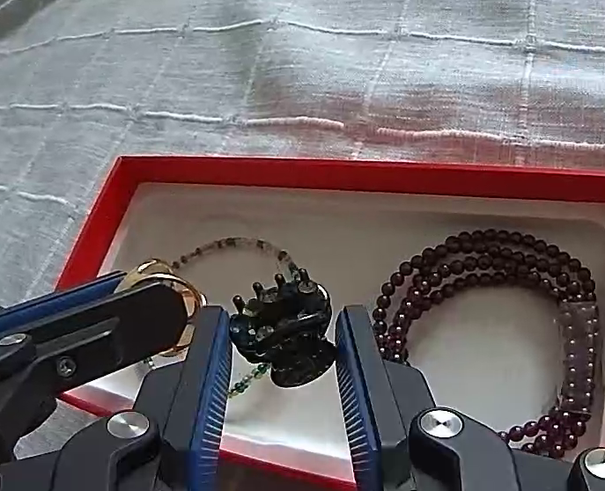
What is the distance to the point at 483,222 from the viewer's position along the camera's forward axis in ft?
0.504

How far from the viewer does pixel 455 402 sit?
133 mm

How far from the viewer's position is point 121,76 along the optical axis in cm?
32.5

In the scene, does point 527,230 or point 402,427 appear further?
point 527,230

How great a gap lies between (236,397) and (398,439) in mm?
84

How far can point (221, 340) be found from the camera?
11.0 cm

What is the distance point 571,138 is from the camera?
0.634 ft

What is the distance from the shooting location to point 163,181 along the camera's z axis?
0.649ft

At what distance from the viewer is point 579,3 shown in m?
0.235

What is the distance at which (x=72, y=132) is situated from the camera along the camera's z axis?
312 mm

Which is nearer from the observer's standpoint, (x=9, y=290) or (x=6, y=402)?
(x=6, y=402)

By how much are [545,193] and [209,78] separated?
0.212 m

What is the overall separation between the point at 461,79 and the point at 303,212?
0.107m

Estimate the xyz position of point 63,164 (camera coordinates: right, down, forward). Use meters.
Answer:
(-0.141, -0.045, 0.297)

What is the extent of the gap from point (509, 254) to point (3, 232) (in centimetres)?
27.5

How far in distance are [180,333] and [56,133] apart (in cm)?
23.6

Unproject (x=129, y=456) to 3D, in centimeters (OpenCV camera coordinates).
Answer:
(-2.6, 3.3, 7.5)

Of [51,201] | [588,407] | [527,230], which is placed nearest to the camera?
[588,407]

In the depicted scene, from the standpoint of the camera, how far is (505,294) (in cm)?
14.6

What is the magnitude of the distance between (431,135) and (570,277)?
10.0 cm

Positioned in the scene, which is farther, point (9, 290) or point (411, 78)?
point (9, 290)

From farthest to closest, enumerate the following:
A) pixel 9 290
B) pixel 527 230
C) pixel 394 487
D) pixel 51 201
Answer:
pixel 51 201 > pixel 9 290 > pixel 527 230 > pixel 394 487

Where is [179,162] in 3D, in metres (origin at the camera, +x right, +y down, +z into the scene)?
(-0.043, -0.029, 0.187)
